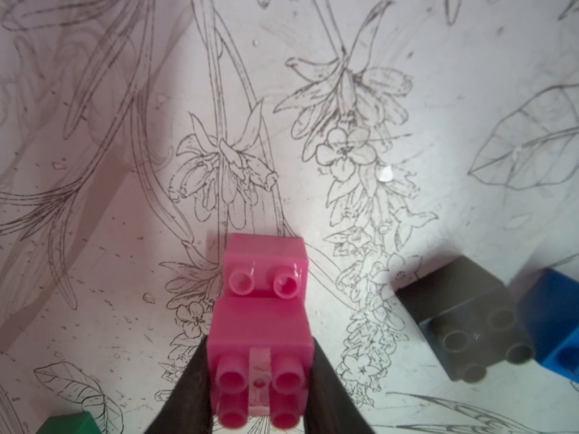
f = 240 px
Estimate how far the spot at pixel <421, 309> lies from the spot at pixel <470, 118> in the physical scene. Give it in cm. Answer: about 6.9 centimetres
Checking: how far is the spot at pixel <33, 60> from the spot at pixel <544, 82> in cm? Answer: about 18.7 centimetres
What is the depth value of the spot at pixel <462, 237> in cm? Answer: about 11.0 centimetres
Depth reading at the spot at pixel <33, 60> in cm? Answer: about 8.2 centimetres
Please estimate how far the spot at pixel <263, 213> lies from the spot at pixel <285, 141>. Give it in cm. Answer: about 2.9 centimetres
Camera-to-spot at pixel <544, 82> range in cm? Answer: about 9.4 centimetres
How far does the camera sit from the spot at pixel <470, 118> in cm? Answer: about 9.7 centimetres
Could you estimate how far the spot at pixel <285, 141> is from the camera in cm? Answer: about 9.6 centimetres
